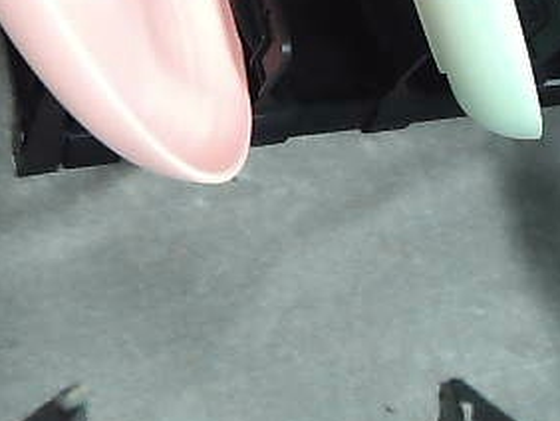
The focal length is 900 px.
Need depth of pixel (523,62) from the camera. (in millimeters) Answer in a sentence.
Pixel (523,62) appears at a camera distance of 311 mm.

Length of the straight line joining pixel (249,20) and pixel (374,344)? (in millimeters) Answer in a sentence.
The distance separating pixel (249,20) and pixel (374,344) is roughly 150 mm.

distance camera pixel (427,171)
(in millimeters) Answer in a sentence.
The depth of pixel (427,171) is 434 mm.

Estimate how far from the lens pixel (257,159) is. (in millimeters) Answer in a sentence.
The depth of pixel (257,159) is 405 mm.

